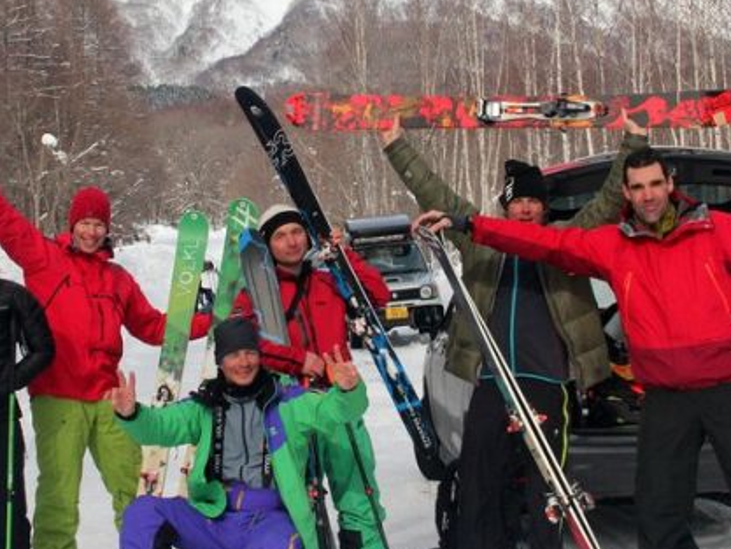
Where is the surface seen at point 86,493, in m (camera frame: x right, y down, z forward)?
(-2.04, 1.60, 8.34)

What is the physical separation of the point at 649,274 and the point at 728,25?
3606cm

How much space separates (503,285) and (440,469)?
5.11 feet

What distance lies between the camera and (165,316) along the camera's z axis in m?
6.27

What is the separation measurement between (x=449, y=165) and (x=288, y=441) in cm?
3889

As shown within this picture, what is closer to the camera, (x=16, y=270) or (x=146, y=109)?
(x=16, y=270)

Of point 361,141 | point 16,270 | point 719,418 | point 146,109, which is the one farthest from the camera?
point 146,109

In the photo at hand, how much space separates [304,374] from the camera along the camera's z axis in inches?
214

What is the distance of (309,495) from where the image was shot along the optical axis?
5057 mm

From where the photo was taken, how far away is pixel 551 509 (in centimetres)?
521

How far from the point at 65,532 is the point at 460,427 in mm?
2291

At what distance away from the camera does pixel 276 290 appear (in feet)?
18.3

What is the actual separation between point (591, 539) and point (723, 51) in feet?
122

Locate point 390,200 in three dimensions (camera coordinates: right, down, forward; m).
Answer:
(0.97, -3.01, 46.82)

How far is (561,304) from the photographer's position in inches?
217

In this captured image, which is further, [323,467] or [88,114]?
[88,114]

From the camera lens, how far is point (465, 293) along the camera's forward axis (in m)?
5.49

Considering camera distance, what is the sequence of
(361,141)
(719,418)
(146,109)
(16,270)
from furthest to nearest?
(146,109) > (361,141) > (16,270) > (719,418)

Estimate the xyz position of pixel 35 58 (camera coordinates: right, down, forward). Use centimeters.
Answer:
(-1362, -889, 4566)

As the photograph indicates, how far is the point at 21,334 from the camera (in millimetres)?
5075

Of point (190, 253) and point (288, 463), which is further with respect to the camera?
point (190, 253)

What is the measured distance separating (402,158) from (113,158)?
45042 mm

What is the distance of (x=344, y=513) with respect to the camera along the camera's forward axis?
516cm
